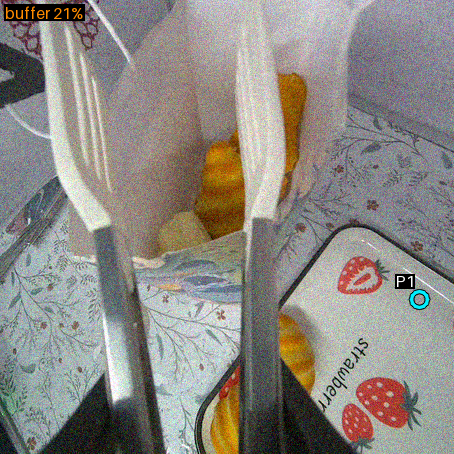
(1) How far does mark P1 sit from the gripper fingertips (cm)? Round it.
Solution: 37
